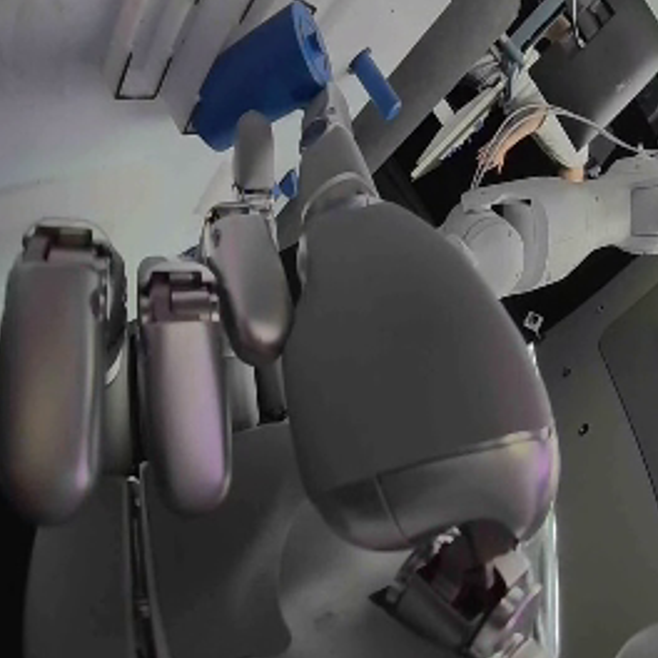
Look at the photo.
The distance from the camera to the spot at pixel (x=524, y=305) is 105.7 inches.
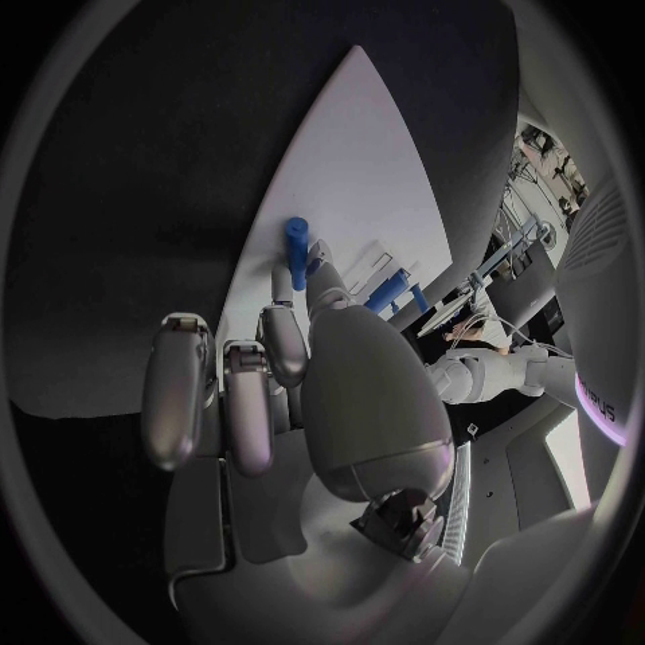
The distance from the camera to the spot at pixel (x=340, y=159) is 3.4 inches.
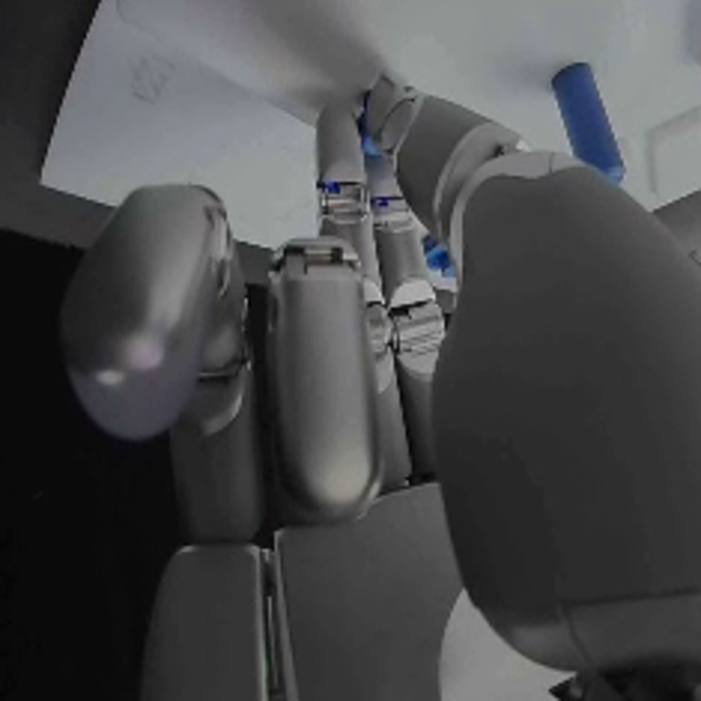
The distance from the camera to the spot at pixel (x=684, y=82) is 5.0 inches.
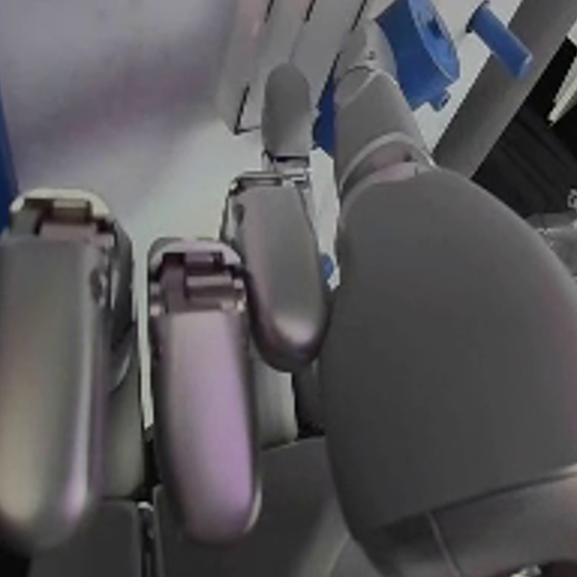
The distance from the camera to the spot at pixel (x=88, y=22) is 3.4 inches.
